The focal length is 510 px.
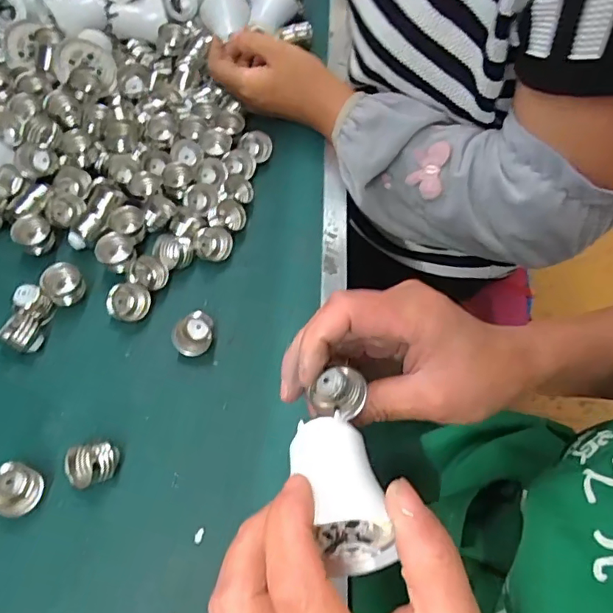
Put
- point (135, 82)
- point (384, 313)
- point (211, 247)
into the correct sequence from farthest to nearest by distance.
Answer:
1. point (135, 82)
2. point (211, 247)
3. point (384, 313)

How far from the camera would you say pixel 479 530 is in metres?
0.322

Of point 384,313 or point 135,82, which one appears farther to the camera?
point 135,82

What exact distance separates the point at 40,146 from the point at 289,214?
0.680ft

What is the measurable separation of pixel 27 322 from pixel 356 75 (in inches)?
13.34

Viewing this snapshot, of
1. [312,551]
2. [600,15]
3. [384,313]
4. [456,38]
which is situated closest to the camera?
[312,551]

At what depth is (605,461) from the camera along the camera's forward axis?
23.6 centimetres

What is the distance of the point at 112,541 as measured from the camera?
30.1cm

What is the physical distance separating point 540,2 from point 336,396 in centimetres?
24.5

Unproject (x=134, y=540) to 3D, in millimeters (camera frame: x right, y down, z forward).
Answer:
(-102, 138, 301)

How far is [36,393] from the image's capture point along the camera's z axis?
0.351 meters

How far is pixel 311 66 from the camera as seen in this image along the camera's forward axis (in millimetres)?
447

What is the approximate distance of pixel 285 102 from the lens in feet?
1.507

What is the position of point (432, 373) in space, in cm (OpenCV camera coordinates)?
(5.9, 3.2, 23.9)

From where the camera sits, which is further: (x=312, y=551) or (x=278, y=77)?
(x=278, y=77)

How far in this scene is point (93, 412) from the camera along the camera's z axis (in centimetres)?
34.2

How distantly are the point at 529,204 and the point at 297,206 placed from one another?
0.190 meters

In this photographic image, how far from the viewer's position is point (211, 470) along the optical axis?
12.92 inches

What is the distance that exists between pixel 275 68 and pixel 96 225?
204 mm

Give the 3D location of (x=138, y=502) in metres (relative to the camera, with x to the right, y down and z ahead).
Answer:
(-0.103, 0.120, 0.313)

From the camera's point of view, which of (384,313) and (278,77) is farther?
(278,77)

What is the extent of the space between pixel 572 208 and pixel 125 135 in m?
0.351

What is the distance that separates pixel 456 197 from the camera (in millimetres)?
389
